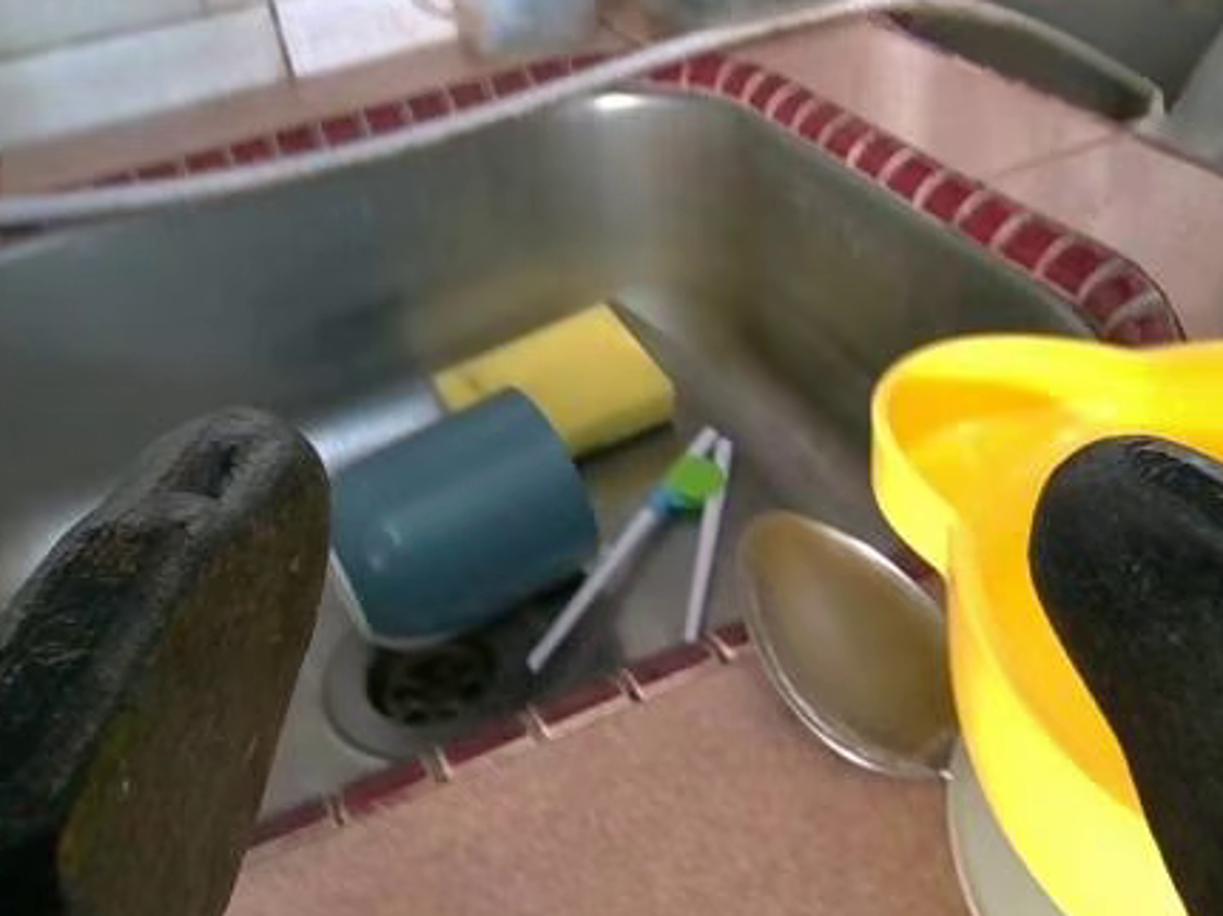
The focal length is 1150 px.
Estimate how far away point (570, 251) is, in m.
0.535
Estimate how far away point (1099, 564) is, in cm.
9.2
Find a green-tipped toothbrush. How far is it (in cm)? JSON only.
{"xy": [649, 527], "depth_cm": 48.0}
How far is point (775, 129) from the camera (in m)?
0.457
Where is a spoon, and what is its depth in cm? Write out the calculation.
Position in the image: (848, 644)
Opposite edges: (832, 528), (861, 765)
Size in the image = √((861 − 832)² + (765 − 528)²) = 239 px
Physical size ≈ 4.4 cm
Distance = focal length × physical size / size in the image = 1150 × 4.4 / 239 = 21.2 cm
